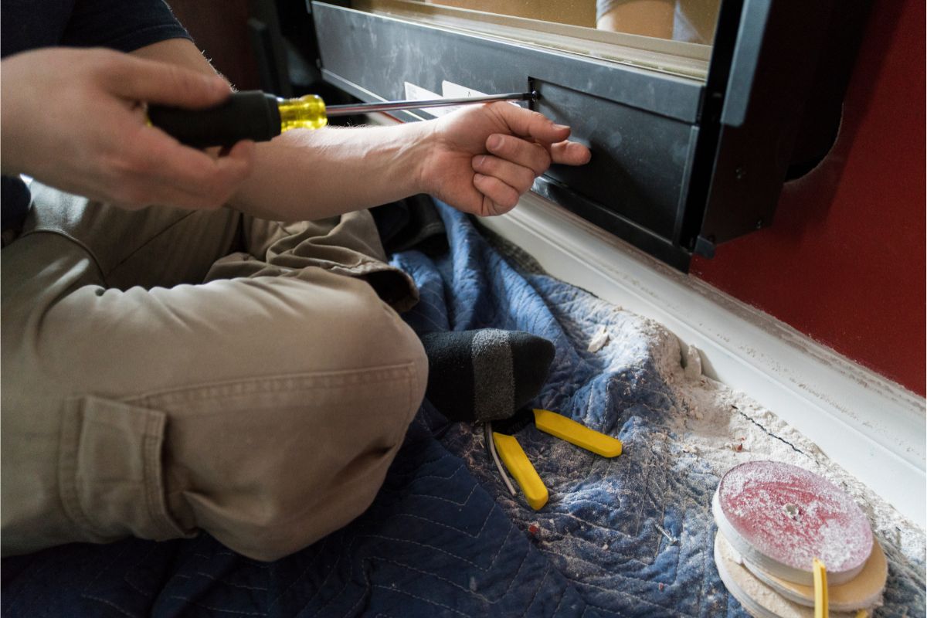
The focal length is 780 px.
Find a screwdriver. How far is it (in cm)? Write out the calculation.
Location: (279, 115)
Edges: (151, 123), (538, 96)
Span in the image = √((538 - 151)² + (123 - 96)²) = 388 px
True span ≈ 25.3 cm
Distance = focal length × true span / span in the image = 780 × 25.3 / 388 = 50.9 cm
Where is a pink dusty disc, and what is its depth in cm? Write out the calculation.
Location: (793, 521)
Edges: (719, 483), (867, 558)
Span in the image = √((867 - 719)² + (558 - 483)²) = 166 px
True span ≈ 13.3 cm
Distance = focal length × true span / span in the image = 780 × 13.3 / 166 = 62.5 cm
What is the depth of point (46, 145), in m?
0.490
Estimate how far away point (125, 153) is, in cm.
48.0
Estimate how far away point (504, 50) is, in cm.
79.2
